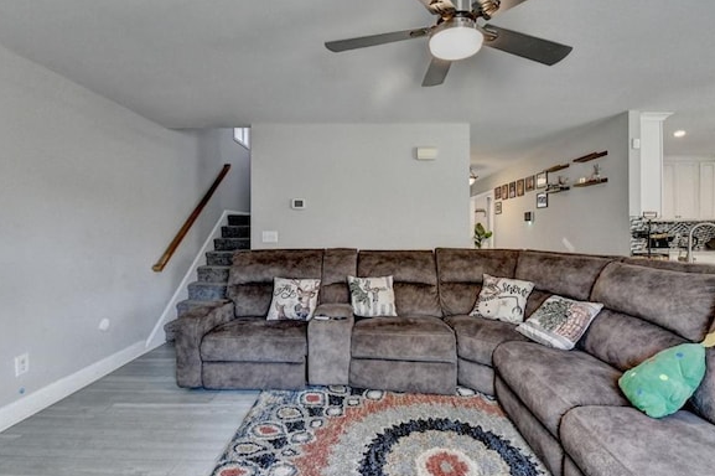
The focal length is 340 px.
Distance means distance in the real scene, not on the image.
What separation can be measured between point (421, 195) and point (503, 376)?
2226 millimetres

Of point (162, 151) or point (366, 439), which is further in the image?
point (162, 151)

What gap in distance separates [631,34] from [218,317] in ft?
11.1

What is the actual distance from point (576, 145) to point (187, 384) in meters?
4.91

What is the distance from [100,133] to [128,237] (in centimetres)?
94

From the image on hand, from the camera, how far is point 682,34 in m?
1.95

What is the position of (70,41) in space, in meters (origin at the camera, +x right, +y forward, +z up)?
(-1.76, 2.16, 1.21)

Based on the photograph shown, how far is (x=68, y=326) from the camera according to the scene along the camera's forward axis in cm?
266

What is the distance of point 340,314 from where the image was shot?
8.62 ft

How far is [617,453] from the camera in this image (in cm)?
115

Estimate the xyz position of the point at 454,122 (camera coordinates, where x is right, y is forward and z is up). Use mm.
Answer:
(1077, 3709, 1283)

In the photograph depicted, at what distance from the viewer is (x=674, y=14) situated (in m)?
1.76

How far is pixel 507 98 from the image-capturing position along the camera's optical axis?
3001mm

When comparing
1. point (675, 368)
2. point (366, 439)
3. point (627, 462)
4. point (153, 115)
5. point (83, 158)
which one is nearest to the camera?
point (627, 462)

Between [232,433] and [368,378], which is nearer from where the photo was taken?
[232,433]

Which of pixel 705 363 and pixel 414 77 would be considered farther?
pixel 414 77

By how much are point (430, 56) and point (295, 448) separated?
8.33 feet

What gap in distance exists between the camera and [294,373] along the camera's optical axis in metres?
2.49

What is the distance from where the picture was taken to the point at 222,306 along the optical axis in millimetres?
2801

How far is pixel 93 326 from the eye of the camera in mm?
2876

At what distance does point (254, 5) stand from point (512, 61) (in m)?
1.71

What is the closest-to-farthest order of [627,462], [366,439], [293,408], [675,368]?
[627,462] → [675,368] → [366,439] → [293,408]

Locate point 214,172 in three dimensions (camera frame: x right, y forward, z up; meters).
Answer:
(-2.01, 4.91, 0.93)
